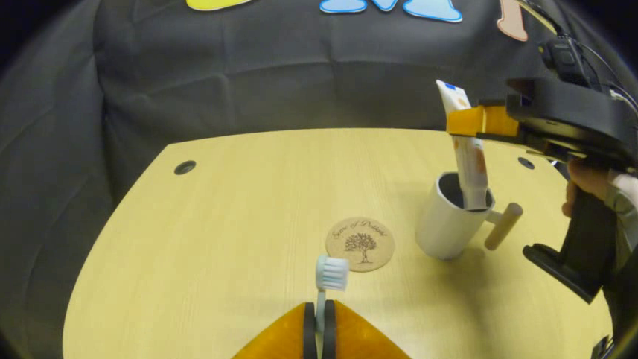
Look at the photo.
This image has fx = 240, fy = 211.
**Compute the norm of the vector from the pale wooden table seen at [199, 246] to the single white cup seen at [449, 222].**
approximately 0.38 metres

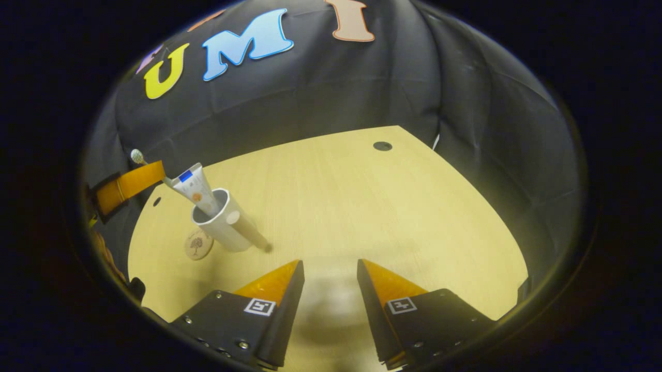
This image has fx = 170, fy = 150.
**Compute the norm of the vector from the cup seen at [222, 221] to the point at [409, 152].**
approximately 0.49 metres

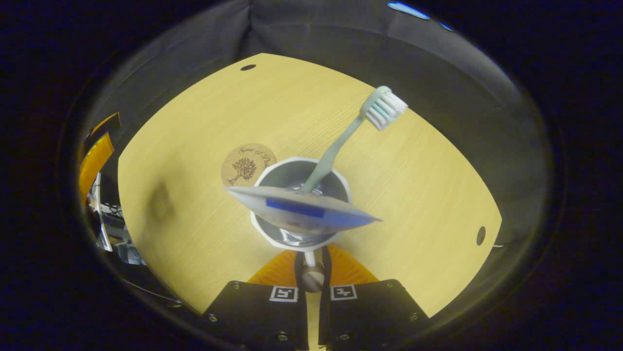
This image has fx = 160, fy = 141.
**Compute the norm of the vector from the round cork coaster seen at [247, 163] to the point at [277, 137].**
approximately 0.07 metres

